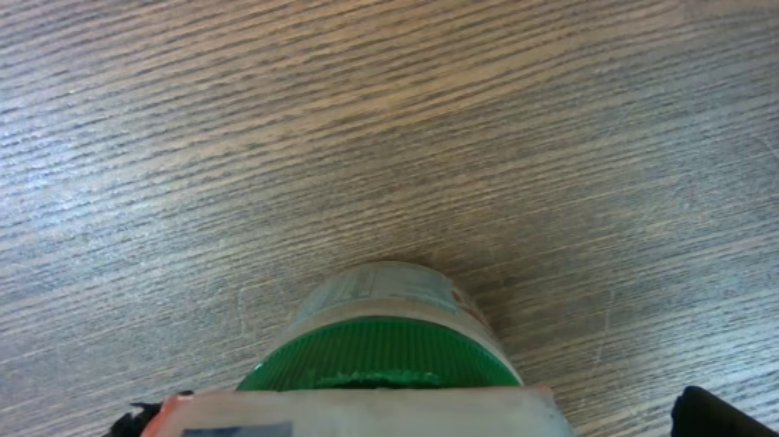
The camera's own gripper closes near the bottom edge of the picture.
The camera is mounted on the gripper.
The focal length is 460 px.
tool-frame up/down offset to the round green lid - Up: 2.3 cm.
the round green lid side-to-side offset from the jaws - Left: 1.4 cm.
depth to the round green lid - 7.9 cm.
